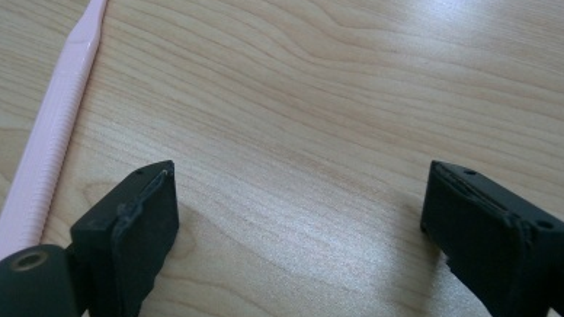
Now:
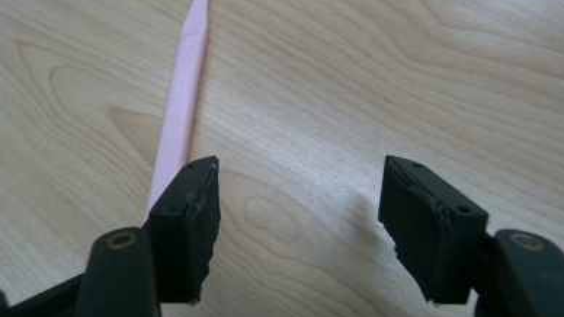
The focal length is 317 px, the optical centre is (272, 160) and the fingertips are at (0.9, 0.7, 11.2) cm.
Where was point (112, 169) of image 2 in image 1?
out of view
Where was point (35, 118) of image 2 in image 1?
out of view
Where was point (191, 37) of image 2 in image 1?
[76, 45]
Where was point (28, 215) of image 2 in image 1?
out of view
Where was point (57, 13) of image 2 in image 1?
out of view
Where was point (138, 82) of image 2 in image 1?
[12, 96]
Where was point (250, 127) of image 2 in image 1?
[139, 133]
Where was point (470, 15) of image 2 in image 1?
[366, 16]
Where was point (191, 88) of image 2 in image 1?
[72, 95]
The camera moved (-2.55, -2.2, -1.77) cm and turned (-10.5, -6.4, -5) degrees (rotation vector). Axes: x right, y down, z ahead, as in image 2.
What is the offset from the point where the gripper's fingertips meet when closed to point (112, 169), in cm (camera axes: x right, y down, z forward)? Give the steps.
Match in image 1: out of view, so can't triangulate
Depth ~ 13.8 cm
Right of the camera = (x - centre x) * depth / focal length = (112 - 272) * 13.8 / 317 = -7.0 cm
Down from the camera = (y - centre y) * depth / focal length = (169 - 160) * 13.8 / 317 = 0.4 cm
Offset = (right, down, depth) - fingertips = (-7.0, 0.4, 13.8) - (0.9, 0.7, 11.2) = (-7.9, -0.3, 2.6) cm
Would the fingertips close on that exact spot? no
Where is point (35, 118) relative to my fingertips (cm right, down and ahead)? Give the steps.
Match in image 1: out of view, so can't triangulate
Depth ~ 14.9 cm
Right of the camera ~ -11.3 cm
Down from the camera ~ -2.0 cm
Offset = (right, down, depth) - fingertips = (-11.3, -2.0, 14.9) - (0.9, 0.7, 11.2) = (-12.2, -2.7, 3.7) cm
Would the fingertips close on that exact spot? no
